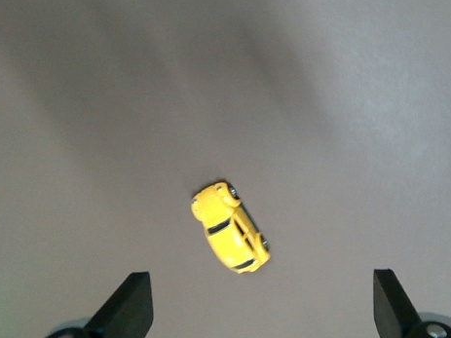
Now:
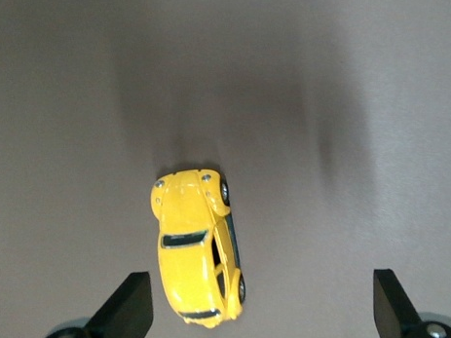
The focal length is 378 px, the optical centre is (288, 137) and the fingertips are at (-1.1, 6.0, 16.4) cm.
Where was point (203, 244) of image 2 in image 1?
[230, 225]
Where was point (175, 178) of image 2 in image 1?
[202, 194]
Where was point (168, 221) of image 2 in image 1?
[206, 220]
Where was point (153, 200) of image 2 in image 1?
[194, 211]
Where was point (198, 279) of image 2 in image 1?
[235, 246]
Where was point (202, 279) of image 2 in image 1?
[237, 245]
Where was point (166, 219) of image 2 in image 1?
[205, 219]
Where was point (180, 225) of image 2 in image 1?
[214, 220]
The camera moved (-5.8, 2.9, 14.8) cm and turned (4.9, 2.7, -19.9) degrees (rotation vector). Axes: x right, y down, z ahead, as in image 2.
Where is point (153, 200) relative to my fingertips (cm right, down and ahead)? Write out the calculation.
In image 1: (194, 211)
Lens distortion: small
Without the rotation = (194, 211) rotated by (-4.9, -2.7, 19.9) degrees = (147, 205)
Shift in x = 147 - 153 = -6 px, too small to triangulate
Estimated depth ≈ 23.8 cm
Right of the camera = (x - centre x) × depth / focal length = (153 - 288) × 23.8 / 378 = -8.5 cm
Down from the camera = (y - centre y) × depth / focal length = (200 - 137) × 23.8 / 378 = 4.0 cm
From the fingertips = (right, down, depth) - fingertips = (-8.5, 4.0, 23.8) - (-1.1, 6.0, 16.4) = (-7.4, -2.0, 7.4) cm
Is that point where the fingertips would close? no
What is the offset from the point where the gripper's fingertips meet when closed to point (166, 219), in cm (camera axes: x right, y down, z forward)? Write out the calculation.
In image 1: (205, 219)
Lens distortion: small, but the parallax is too slight for a reliable depth
Estimated depth ≈ 23.2 cm
Right of the camera = (x - centre x) × depth / focal length = (166 - 288) × 23.2 / 378 = -7.5 cm
Down from the camera = (y - centre y) × depth / focal length = (219 - 137) × 23.2 / 378 = 5.0 cm
From the fingertips = (right, down, depth) - fingertips = (-7.5, 5.0, 23.2) - (-1.1, 6.0, 16.4) = (-6.4, -1.0, 6.8) cm
Is that point where the fingertips would close? no
